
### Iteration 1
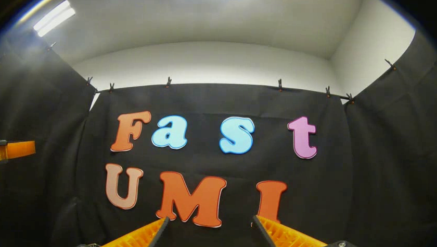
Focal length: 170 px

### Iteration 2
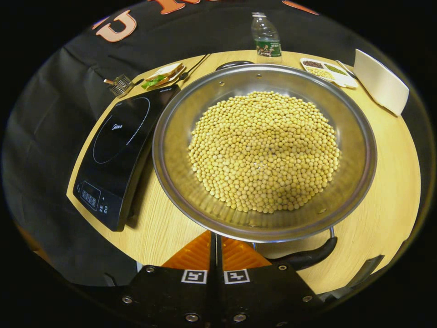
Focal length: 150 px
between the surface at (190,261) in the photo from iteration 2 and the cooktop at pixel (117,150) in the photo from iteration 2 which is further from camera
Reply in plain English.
The cooktop at pixel (117,150) in the photo from iteration 2.
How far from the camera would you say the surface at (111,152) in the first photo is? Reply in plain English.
73.6 cm or so.
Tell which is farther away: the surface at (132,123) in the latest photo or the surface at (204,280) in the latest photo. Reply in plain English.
I'd go with the surface at (132,123) in the latest photo.
